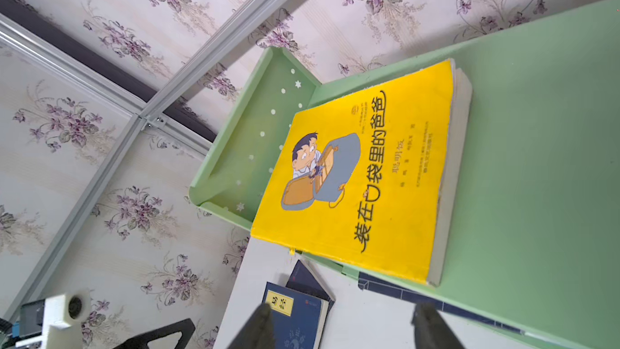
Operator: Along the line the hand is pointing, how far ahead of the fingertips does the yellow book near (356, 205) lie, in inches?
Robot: Estimated 5.0 in.
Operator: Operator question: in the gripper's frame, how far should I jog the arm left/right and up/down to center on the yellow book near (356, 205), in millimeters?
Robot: Shift 15 mm right and 56 mm down.
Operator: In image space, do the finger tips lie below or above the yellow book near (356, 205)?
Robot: The finger tips appear below the yellow book near (356, 205) in the image.
